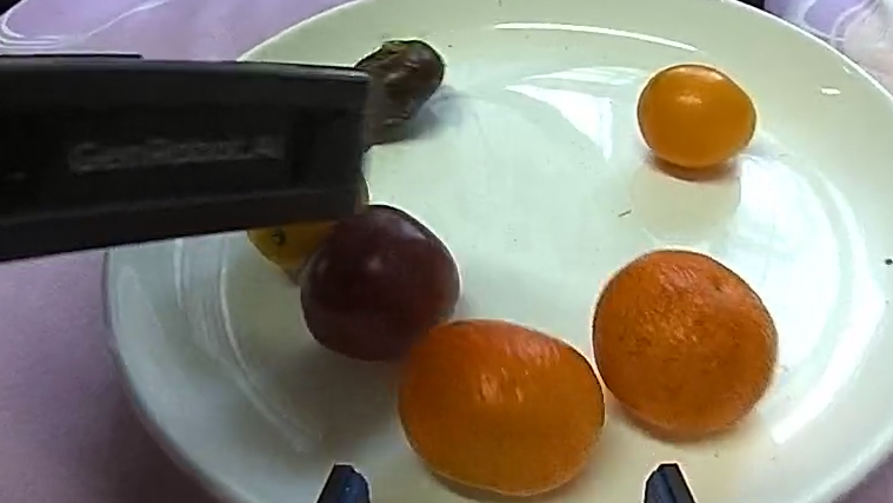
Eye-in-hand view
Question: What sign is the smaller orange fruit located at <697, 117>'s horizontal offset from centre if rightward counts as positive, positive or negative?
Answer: positive

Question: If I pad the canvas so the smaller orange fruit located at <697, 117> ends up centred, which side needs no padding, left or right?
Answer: left

